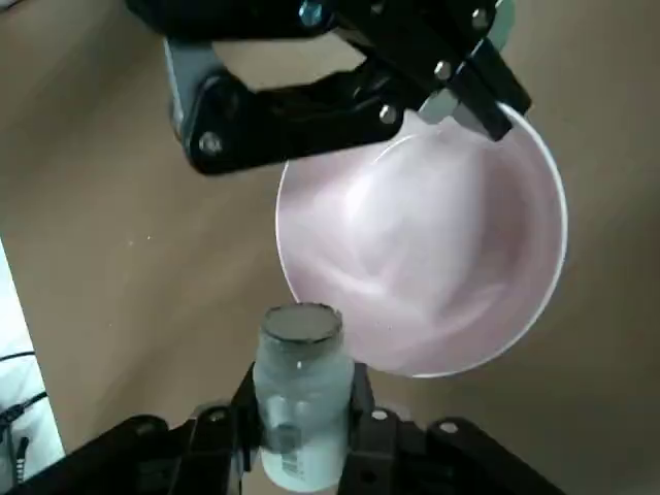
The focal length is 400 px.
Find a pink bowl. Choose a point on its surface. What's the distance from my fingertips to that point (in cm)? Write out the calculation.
Where the fingertips would meet: pixel (310, 383), depth ≈ 15.6 cm
Pink bowl: pixel (427, 232), depth ≈ 21.3 cm
Ahead = object depth - fingertip depth = 21.3 - 15.6 = 5.7 cm
Right of the fingertips ≈ 5.9 cm
Down from the fingertips ≈ -6.2 cm
Total distance = √(ahead² + right² + down²) = √(5.7² + 5.9² + (-6.2)²) = 10.3 cm
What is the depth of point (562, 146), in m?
0.284
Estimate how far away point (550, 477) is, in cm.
25.3
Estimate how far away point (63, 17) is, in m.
0.545
